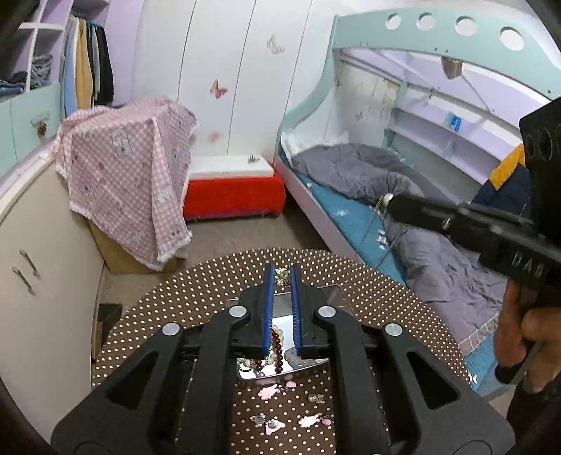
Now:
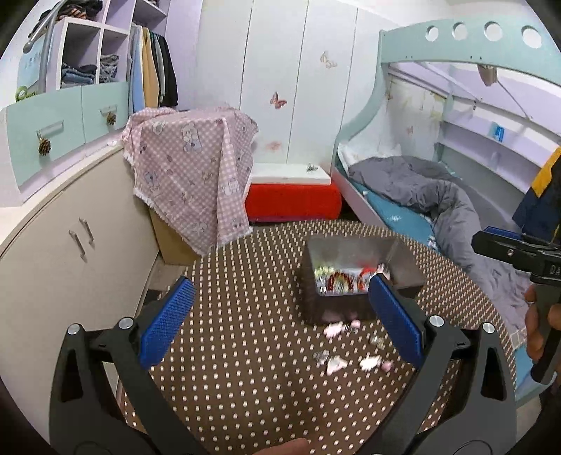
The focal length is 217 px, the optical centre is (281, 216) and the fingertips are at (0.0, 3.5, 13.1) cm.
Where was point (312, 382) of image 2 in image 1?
[254, 442]
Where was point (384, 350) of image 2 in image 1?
[323, 405]
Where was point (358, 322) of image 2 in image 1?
[294, 381]
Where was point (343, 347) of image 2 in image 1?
[280, 407]
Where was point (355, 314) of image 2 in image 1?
[290, 375]
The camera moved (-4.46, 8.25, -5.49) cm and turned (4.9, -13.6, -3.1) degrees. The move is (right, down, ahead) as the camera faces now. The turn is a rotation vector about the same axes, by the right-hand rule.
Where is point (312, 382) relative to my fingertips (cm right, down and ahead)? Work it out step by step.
Match in image 1: (254, 442)
Lens distortion: too large to triangulate
Depth by eye ≈ 17.1 cm
Right of the camera ≈ 3.2 cm
Down from the camera ≈ 16.8 cm
From the fingertips = (right, down, depth) − fingertips = (3.2, 16.8, 17.1) − (0.0, 3.5, 13.1) = (3.2, 13.3, 4.0) cm
Between the fingers? no
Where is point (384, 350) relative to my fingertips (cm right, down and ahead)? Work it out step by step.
Match in image 1: (323, 405)
Lens distortion: too large to triangulate
Depth by eye ≈ 20.0 cm
Right of the camera ≈ 12.1 cm
Down from the camera ≈ 15.8 cm
From the fingertips = (right, down, depth) − fingertips = (12.1, 15.8, 20.0) − (0.0, 3.5, 13.1) = (12.1, 12.3, 6.9) cm
Between the fingers? no
